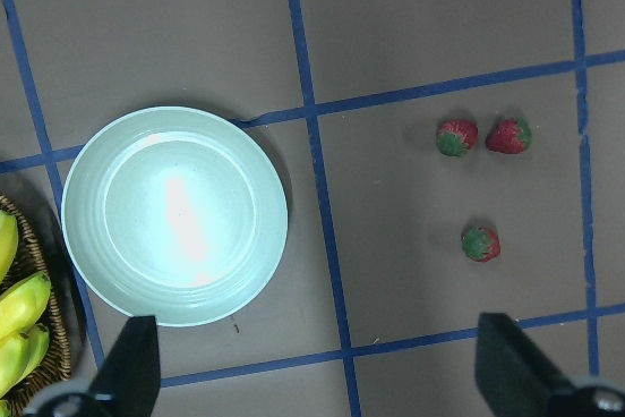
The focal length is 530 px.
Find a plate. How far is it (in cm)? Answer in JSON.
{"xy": [176, 215], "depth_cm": 47.7}
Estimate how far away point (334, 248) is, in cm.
49.2
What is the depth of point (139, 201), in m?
0.474
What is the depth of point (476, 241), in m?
0.466
